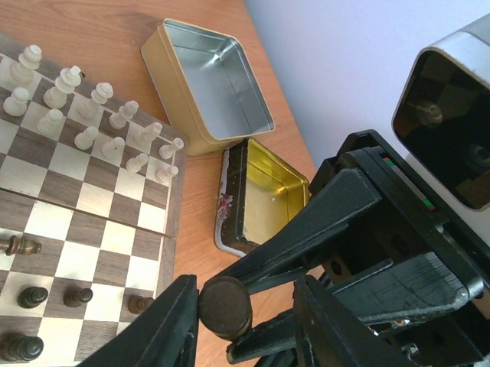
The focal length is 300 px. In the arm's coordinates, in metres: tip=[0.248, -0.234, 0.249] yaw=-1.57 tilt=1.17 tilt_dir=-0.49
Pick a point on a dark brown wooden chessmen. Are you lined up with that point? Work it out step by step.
Dark brown wooden chessmen: at (138, 303)
Spot straight below the gripper: (246, 293)
Gap right in the image ~ 0.072 m, ignoring height (the point only appears left of the landing spot because of the viewpoint)
Gap up in the image ~ 0.021 m, ignoring height (the point only appears below the landing spot because of the viewpoint)
Image right, in the arm's axes = (cos(yaw), sin(yaw)) = (cos(-1.57), sin(-1.57)) = (0.001, -1.000)
Image up, in the arm's axes = (-sin(yaw), cos(yaw)) = (1.000, 0.001)
Move = gap right * image right + gap up * image up = 0.072 * (0.001, -1.000) + 0.021 * (1.000, 0.001) = (0.021, -0.072) m
Goal = tip + move = (0.248, -0.234) + (0.021, -0.072) = (0.269, -0.306) m
Distance to move = sqrt(0.021**2 + (-0.072)**2) = 0.075 m
Lined up (within 0.02 m)? 0.075 >= 0.02, so no
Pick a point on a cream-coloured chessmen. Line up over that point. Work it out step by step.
Cream-coloured chessmen: at (118, 120)
Spot straight below the gripper: (246, 293)
Gap right in the image ~ 0.014 m, ignoring height (the point only appears left of the landing spot because of the viewpoint)
Gap up in the image ~ 0.200 m
Image right, in the arm's axes = (cos(yaw), sin(yaw)) = (cos(-1.57), sin(-1.57)) = (0.001, -1.000)
Image up, in the arm's axes = (-sin(yaw), cos(yaw)) = (1.000, 0.001)
Move = gap right * image right + gap up * image up = 0.014 * (0.001, -1.000) + 0.200 * (1.000, 0.001) = (0.200, -0.014) m
Goal = tip + move = (0.248, -0.234) + (0.200, -0.014) = (0.448, -0.248) m
Distance to move = sqrt(0.200**2 + (-0.014)**2) = 0.200 m
Lined up to begin with (within 0.02 m)? 0.200 >= 0.02, so no
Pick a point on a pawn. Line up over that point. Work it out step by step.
Pawn: at (84, 141)
Spot straight below the gripper: (246, 293)
Gap right in the image ~ -0.011 m
Gap up in the image ~ 0.159 m
Image right, in the arm's axes = (cos(yaw), sin(yaw)) = (cos(-1.57), sin(-1.57)) = (0.001, -1.000)
Image up, in the arm's axes = (-sin(yaw), cos(yaw)) = (1.000, 0.001)
Move = gap right * image right + gap up * image up = -0.011 * (0.001, -1.000) + 0.159 * (1.000, 0.001) = (0.159, 0.011) m
Goal = tip + move = (0.248, -0.234) + (0.159, 0.011) = (0.407, -0.223) m
Distance to move = sqrt(0.159**2 + 0.011**2) = 0.159 m
Lined up to begin with (within 0.02 m)? 0.159 >= 0.02, so no
